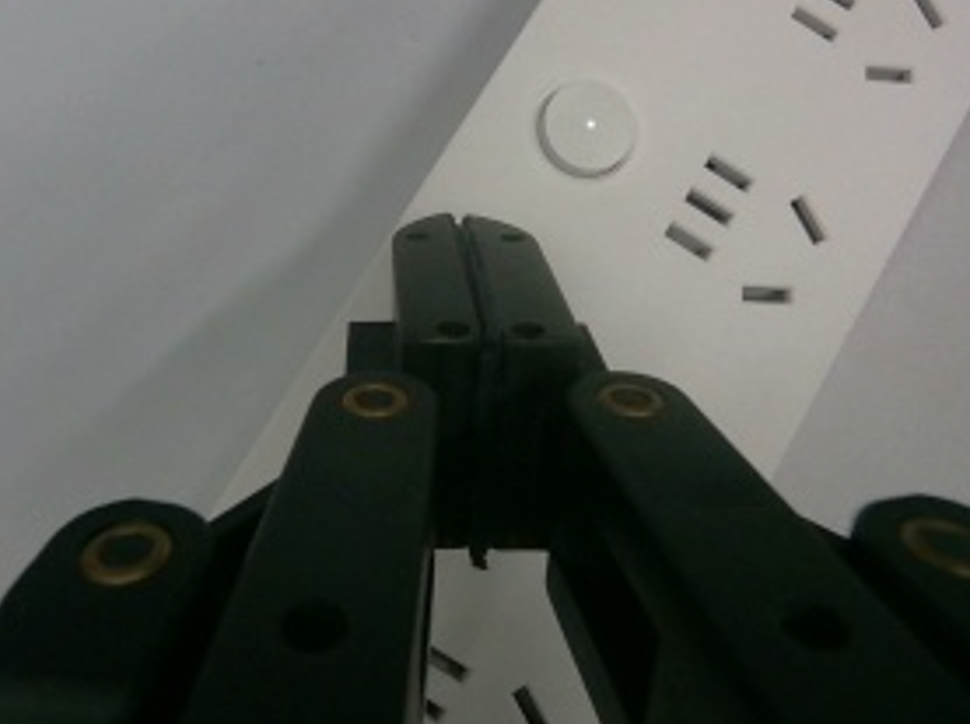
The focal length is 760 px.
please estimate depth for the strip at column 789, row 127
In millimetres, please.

121 mm

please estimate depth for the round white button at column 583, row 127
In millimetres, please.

117 mm

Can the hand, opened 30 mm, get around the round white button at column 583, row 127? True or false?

true

